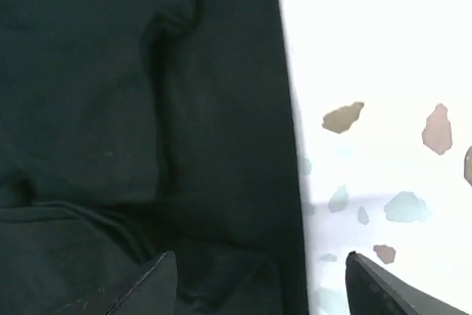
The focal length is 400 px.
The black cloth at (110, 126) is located 11.2 centimetres from the end effector's fingertips.
